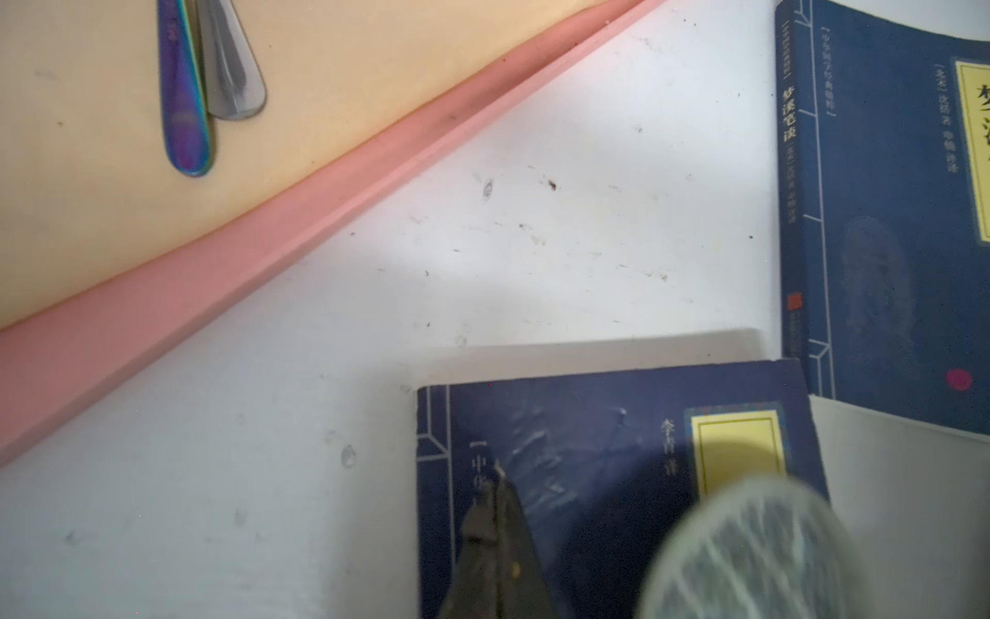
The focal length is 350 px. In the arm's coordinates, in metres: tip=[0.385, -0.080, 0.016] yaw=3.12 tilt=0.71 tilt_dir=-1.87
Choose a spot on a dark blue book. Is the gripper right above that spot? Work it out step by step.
Dark blue book: at (589, 444)
Where the gripper would land: (488, 490)
Gap right in the image ~ 0.023 m
Gap up in the image ~ 0.014 m
Image right, in the arm's axes = (cos(yaw), sin(yaw)) = (cos(3.12), sin(3.12)) = (-1.000, 0.022)
Image up, in the arm's axes = (-sin(yaw), cos(yaw)) = (-0.022, -1.000)
Move = gap right * image right + gap up * image up = 0.023 * (-1.000, 0.022) + 0.014 * (-0.022, -1.000) = (-0.023, -0.013) m
New position = tip + move = (0.385, -0.080) + (-0.023, -0.013) = (0.362, -0.093) m
Distance to move = sqrt((-0.023)**2 + (-0.013)**2) = 0.026 m
Lined up (within 0.02 m)? 0.026 >= 0.02, so no
